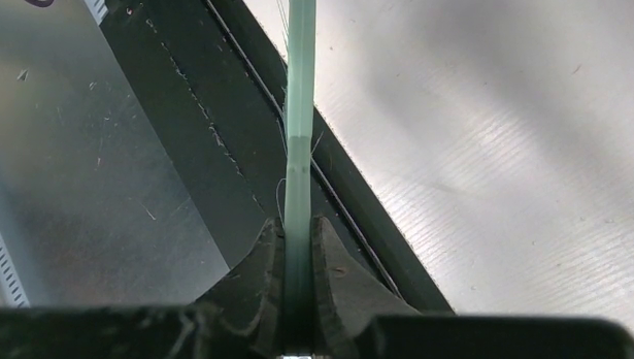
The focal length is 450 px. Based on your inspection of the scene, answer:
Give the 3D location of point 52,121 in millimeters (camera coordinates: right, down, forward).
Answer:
(-339, -75, 554)

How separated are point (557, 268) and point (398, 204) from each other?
0.391 ft

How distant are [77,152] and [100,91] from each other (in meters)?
0.08

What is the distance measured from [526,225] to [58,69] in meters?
0.55

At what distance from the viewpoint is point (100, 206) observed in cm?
52.1

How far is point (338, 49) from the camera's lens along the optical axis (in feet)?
1.23

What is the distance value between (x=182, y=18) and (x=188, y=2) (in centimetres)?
1.6

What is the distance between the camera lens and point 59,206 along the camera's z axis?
55.7cm

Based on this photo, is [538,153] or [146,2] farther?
[146,2]

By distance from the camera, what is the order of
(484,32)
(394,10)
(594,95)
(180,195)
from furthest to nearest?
(180,195) → (394,10) → (484,32) → (594,95)

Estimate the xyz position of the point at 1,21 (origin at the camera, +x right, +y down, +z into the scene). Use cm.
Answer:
(-44.0, -22.0, 59.6)

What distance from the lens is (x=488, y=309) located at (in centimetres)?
33.5

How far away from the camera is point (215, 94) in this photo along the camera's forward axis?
0.44 m

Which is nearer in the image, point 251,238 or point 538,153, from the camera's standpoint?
point 538,153

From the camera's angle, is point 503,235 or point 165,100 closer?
point 503,235

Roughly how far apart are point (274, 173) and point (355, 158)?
82 millimetres

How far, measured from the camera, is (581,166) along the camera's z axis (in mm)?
303

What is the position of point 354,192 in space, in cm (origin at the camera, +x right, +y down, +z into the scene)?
(3.1, 1.1, 38.2)

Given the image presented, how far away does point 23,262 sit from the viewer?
59.6cm

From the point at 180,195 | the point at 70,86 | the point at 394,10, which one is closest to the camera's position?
the point at 394,10

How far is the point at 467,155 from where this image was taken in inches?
13.19

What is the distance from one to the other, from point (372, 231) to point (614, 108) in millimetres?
192

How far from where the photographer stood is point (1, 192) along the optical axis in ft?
2.01
